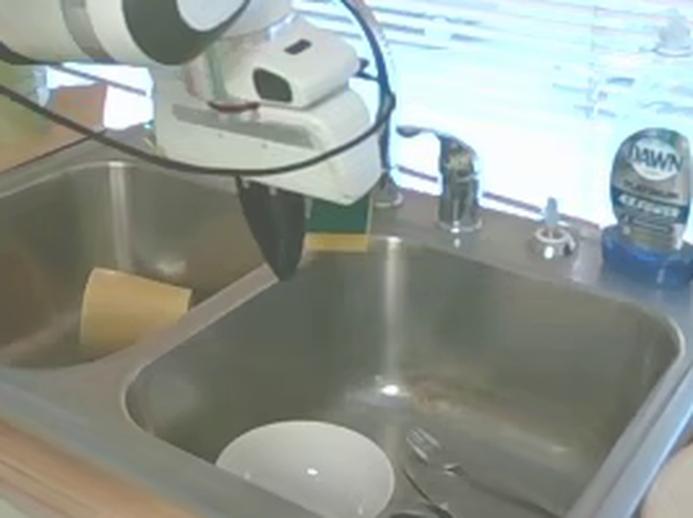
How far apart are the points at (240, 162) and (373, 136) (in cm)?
11.2
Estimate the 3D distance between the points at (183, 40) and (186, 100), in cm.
17.5
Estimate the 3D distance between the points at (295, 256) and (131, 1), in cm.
29.3
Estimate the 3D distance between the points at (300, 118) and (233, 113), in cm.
6.3
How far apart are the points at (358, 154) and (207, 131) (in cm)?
13.6
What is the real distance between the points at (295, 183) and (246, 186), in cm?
6.6
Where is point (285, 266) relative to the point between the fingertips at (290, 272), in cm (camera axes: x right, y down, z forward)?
-0.3, -0.5, -2.0
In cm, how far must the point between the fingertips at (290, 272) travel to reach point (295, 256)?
2.2
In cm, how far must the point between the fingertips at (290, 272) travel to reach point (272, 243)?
3.5
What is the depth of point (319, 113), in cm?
67.8
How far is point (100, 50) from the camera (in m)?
0.61
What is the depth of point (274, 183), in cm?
76.1
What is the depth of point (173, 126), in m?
0.80
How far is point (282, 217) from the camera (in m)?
0.78
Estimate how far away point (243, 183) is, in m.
0.79
